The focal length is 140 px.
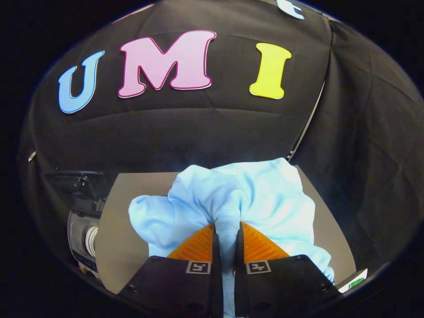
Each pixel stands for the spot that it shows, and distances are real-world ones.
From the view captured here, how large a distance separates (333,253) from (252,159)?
2.102 ft

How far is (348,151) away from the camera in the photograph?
1.443 ft

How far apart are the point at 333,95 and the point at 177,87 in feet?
2.24

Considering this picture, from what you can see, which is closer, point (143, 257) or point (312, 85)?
point (143, 257)

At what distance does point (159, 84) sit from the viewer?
0.43 meters

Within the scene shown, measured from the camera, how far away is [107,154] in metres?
0.57

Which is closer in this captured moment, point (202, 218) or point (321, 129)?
point (202, 218)

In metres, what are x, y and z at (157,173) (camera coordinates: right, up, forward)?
(-0.105, -0.030, 0.263)

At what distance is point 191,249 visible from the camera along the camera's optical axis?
84 millimetres

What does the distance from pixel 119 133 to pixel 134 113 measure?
131mm

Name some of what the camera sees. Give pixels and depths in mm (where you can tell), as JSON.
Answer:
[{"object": "white strip", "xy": [307, 124], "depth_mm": 624}, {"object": "pale blue garment", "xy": [235, 198]}, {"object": "washing machine", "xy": [83, 220]}, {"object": "grey tabletop", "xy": [120, 239], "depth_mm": 143}]

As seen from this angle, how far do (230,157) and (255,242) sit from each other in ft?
2.01

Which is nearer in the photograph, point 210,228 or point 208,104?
point 210,228

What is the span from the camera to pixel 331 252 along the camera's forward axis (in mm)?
107

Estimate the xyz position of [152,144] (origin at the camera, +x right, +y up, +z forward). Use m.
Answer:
(-0.256, 0.072, 0.587)

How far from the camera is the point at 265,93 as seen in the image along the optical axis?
1.613 feet

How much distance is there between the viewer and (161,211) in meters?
0.14

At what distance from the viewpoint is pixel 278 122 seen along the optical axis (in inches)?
23.39
